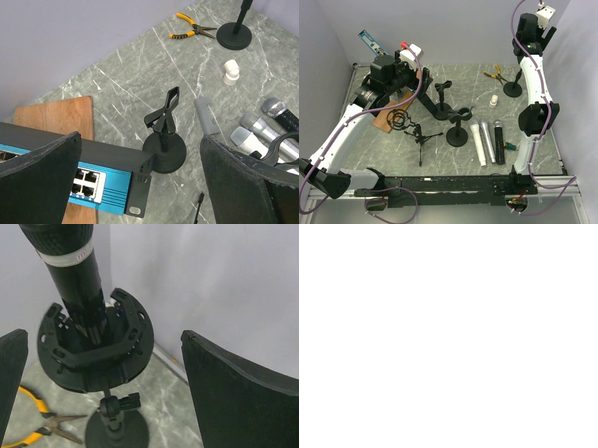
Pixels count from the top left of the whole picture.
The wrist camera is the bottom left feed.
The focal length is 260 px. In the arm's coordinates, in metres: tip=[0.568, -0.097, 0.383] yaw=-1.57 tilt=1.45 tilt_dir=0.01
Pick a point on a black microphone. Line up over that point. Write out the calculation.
Black microphone: at (57, 224)
Spot straight below the gripper: (113, 382)
Error right in the picture ~ -0.020 m
Error up in the picture ~ 0.040 m
Picture right, in the arm's axes = (cos(yaw), sin(yaw)) = (cos(-1.57), sin(-1.57)) = (0.001, -1.000)
Picture up, in the arm's axes = (-sin(yaw), cos(yaw)) = (1.000, 0.001)
Move = error right * picture right + error up * picture up = -0.020 * (0.001, -1.000) + 0.040 * (1.000, 0.001) = (0.040, 0.020) m
Target = tip + move = (0.568, -0.097) + (0.040, 0.020) = (0.608, -0.077) m
Length of the move = sqrt(0.040**2 + 0.020**2) = 0.045 m
Lined up before moving (within 0.02 m)? 0.045 >= 0.02, so no
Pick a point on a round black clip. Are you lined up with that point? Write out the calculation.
Round black clip: at (96, 342)
Spot straight below the gripper: (113, 382)
Error right in the picture ~ -0.016 m
Error up in the picture ~ 0.035 m
Picture right, in the arm's axes = (cos(yaw), sin(yaw)) = (cos(-1.57), sin(-1.57)) = (0.001, -1.000)
Picture up, in the arm's axes = (-sin(yaw), cos(yaw)) = (1.000, 0.001)
Move = error right * picture right + error up * picture up = -0.016 * (0.001, -1.000) + 0.035 * (1.000, 0.001) = (0.035, 0.016) m
Target = tip + move = (0.568, -0.097) + (0.035, 0.016) = (0.603, -0.081) m
Length of the move = sqrt(0.035**2 + 0.016**2) = 0.038 m
Lined up (within 0.02 m)? 0.038 >= 0.02, so no
